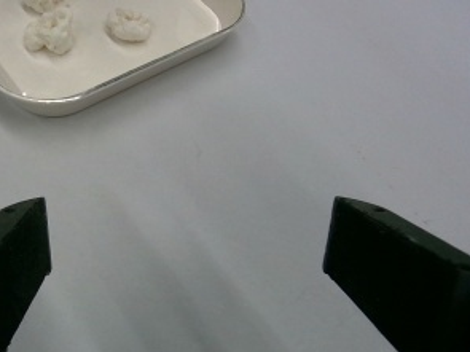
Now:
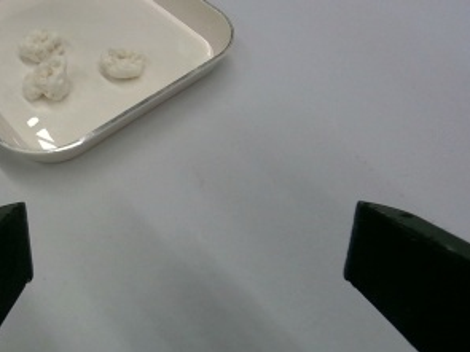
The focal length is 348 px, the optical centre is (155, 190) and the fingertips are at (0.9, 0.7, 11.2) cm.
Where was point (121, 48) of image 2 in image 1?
[129, 9]
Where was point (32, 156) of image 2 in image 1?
[28, 106]
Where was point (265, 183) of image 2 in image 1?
[261, 162]
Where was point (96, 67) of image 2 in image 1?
[102, 26]
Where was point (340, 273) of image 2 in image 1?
[319, 267]
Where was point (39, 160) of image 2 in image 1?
[34, 111]
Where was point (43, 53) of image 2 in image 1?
[48, 3]
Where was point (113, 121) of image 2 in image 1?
[115, 80]
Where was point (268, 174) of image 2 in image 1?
[265, 153]
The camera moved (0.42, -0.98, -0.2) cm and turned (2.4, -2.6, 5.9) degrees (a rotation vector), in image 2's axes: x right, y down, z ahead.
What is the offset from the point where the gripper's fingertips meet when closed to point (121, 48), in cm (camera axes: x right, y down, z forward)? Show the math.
Match in image 1: (129, 9)
Lens distortion: small
Corrected for the turn = (129, 9) rotated by (-2.4, 2.6, -5.9) degrees = (128, 30)
Shift in y = 30 - 48 = -18 px
Pixels from centre = 30 - 190 = -160 px
Depth = (focal length · move down - pixels from centre · move ahead) / shift = (348 · (-0.98) - (-160) · (-0.2)) / (-18) = (-341.04 - 32) / (-18) = -373.04 / (-18) = 20.7 cm
Right of the camera = (x - centre x) · depth / focal length = (121 - 155) · 20.7 / 348 = -2.0 cm
Down from the camera = (y - centre y) · depth / focal length = (48 - 190) · 20.7 / 348 = -8.4 cm
Offset = (right, down, depth) - fingertips = (-2.0, -8.4, 20.7) - (0.9, 0.7, 11.2) = (-2.9, -9.1, 9.5) cm
Between the fingers? no
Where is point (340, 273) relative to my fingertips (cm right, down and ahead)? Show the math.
Match in image 1: (319, 267)
Lens distortion: small
Corrected for the turn = (319, 267) rotated by (-2.4, 2.6, -5.9) degrees = (348, 266)
Shift in x = 348 - 340 = 8 px, too small to triangulate
Depth by eye ≈ 15.1 cm
Right of the camera = (x - centre x) · depth / focal length = (340 - 155) · 15.1 / 348 = 8.0 cm
Down from the camera = (y - centre y) · depth / focal length = (273 - 190) · 15.1 / 348 = 3.6 cm
Offset = (right, down, depth) - fingertips = (8.0, 3.6, 15.1) - (0.9, 0.7, 11.2) = (7.1, 2.9, 3.9) cm
Between the fingers? no
